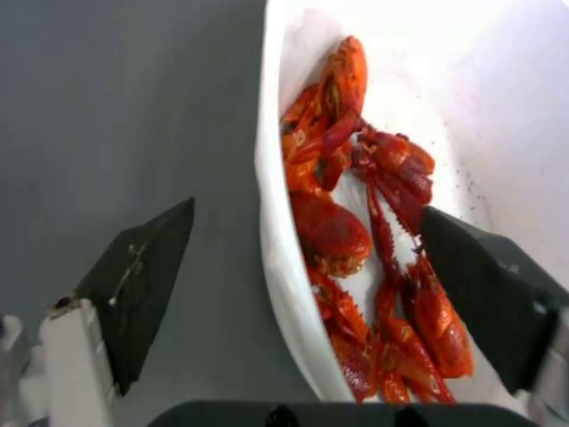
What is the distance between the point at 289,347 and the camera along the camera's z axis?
0.166 metres

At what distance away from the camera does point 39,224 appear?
14.6 centimetres

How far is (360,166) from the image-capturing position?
0.580 ft

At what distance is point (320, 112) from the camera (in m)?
0.171

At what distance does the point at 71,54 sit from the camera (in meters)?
0.172

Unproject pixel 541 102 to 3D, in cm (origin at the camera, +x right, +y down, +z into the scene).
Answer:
(16.4, -5.4, 18.1)

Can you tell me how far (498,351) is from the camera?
85 millimetres

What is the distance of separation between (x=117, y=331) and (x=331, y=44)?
16.3cm

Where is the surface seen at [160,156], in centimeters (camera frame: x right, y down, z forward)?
(-7.6, -2.7, 17.4)

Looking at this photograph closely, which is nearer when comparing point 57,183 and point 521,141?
point 57,183

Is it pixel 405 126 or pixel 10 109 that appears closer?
pixel 10 109

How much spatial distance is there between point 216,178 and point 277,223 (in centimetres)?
10.7

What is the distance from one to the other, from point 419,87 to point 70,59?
0.768ft

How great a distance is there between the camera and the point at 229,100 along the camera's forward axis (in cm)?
19.8

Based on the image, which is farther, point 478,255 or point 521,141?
point 521,141

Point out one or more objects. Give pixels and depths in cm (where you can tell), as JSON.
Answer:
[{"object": "scraps", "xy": [332, 231], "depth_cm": 15.1}, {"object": "bowl", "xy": [284, 284]}]

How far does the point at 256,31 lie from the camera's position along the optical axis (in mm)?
221

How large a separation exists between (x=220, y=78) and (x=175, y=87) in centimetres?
3.1
